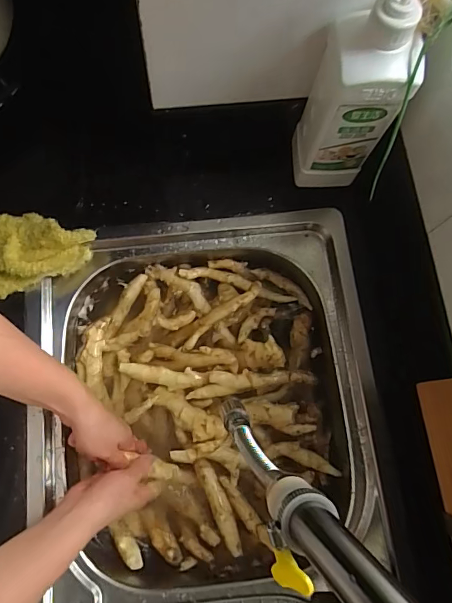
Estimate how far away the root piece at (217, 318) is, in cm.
57.2
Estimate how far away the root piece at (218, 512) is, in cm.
52.1
